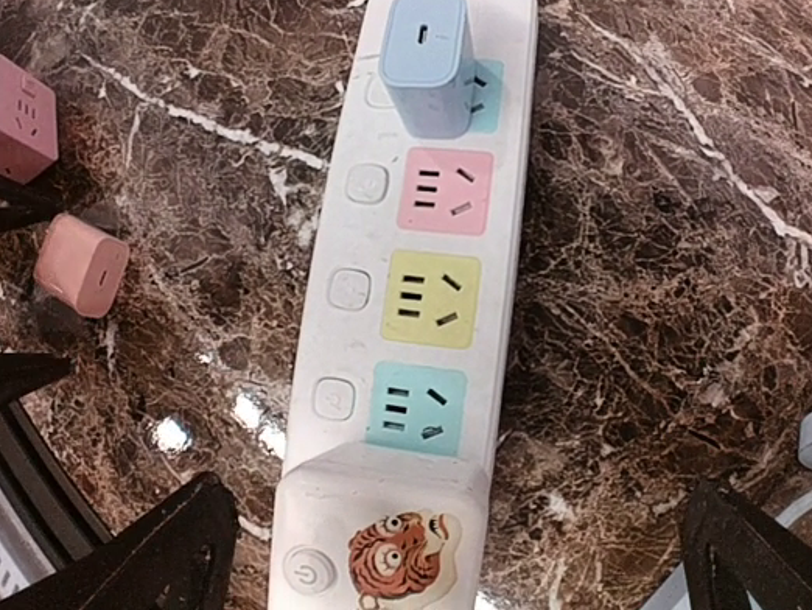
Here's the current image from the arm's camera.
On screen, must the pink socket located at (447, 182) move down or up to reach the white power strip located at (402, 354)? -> down
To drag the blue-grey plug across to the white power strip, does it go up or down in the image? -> down
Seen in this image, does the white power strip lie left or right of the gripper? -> left
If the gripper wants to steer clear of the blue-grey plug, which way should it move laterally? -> right
